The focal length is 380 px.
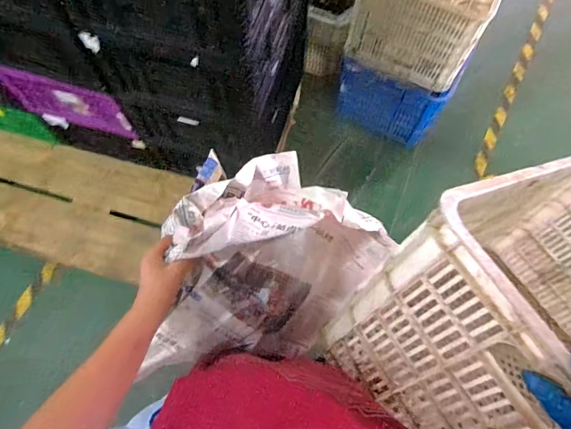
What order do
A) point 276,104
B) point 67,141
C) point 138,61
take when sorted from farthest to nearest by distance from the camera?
point 67,141 > point 276,104 > point 138,61

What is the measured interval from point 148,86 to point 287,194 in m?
0.625

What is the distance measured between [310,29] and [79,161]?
1079 mm

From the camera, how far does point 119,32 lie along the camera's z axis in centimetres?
89.7

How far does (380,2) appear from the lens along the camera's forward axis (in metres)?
1.272

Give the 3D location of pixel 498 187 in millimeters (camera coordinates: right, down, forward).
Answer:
(258, -33, 464)

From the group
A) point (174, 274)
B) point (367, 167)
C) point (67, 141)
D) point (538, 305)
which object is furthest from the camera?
point (367, 167)

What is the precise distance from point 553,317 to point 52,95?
4.908 feet

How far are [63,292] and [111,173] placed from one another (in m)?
0.525

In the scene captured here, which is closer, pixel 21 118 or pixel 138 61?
pixel 138 61

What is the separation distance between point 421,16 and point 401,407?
1.174 metres

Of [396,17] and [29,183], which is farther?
[29,183]

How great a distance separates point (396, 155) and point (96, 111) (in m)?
1.153

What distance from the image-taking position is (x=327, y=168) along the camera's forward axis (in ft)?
5.719

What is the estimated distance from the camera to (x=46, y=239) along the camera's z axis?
1427 mm

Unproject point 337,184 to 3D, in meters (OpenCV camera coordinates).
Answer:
(0.237, -0.135, 1.735)

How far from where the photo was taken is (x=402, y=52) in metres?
1.356

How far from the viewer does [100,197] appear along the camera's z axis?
1.463 metres

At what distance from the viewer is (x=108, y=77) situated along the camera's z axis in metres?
1.023

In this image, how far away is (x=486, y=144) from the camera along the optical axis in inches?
66.62

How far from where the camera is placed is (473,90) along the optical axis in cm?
248.6

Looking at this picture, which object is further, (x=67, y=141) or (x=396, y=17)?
(x=67, y=141)

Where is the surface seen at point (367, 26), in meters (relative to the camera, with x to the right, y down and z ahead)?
(0.287, -0.662, 1.346)
